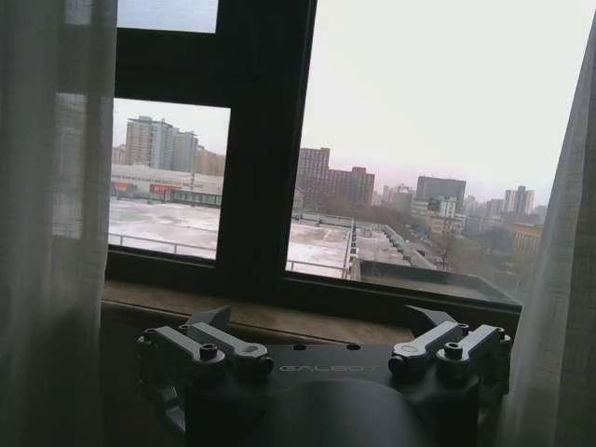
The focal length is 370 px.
The camera is separated from the spot at (302, 66) by 0.558 m.
The camera is separated from the spot at (319, 198) by 0.596 m.
The camera is separated from the spot at (186, 62) by 0.602 m.
The camera is separated from the spot at (465, 177) by 0.540 m.
